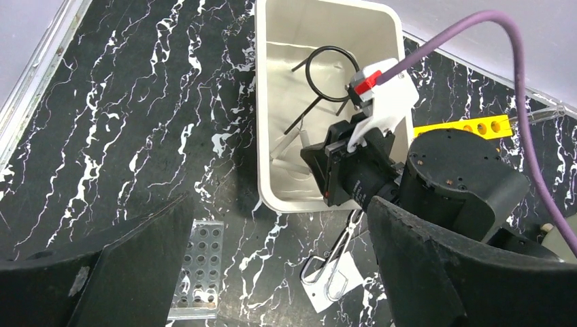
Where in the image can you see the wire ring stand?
(307,74)

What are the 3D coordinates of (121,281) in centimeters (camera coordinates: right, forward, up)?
(-4.7, 8.5, -3.3)

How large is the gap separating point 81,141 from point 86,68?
0.369 feet

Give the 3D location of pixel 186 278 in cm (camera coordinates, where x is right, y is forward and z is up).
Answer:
(-13.9, 42.0, -16.1)

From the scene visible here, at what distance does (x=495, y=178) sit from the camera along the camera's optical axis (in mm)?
176

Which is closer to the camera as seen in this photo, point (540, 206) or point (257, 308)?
point (257, 308)

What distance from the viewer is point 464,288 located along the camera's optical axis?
0.231ft

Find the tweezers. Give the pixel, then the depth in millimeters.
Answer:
[343, 241], 503 millimeters

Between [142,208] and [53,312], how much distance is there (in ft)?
1.318

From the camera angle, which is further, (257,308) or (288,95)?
(288,95)

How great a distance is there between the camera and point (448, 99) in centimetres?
61.4

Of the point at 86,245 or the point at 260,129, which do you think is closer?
the point at 86,245

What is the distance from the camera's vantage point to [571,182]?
66.9 cm

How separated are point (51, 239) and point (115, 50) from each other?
291 mm

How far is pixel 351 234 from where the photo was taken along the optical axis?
0.508m

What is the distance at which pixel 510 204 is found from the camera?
0.571 ft

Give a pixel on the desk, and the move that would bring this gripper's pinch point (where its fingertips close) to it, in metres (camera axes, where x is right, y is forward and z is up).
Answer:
(136,102), offset (-0.223, 0.300, 0.116)

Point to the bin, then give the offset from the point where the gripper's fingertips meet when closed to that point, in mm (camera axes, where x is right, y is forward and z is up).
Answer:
[258, 102], offset (-26, 198, 93)

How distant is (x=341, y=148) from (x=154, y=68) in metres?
0.348

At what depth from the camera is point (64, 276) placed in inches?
2.46

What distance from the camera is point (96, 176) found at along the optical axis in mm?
420
